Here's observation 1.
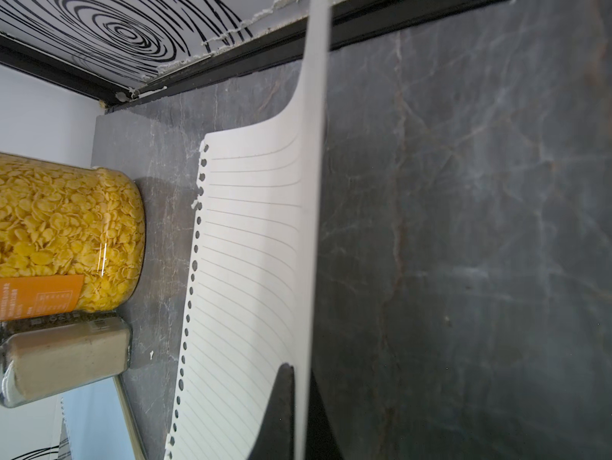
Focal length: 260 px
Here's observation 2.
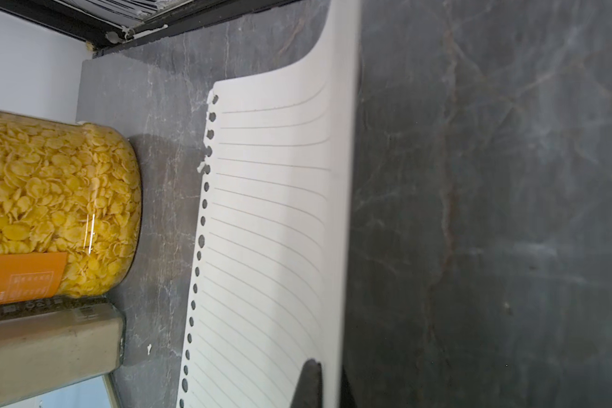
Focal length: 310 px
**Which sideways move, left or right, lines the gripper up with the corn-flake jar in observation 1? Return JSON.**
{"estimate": "left"}

